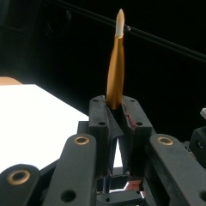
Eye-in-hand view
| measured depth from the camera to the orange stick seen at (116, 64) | 101 mm |
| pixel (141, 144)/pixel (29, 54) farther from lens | Pixel (29, 54) |
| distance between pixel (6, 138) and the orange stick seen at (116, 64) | 279 mm |
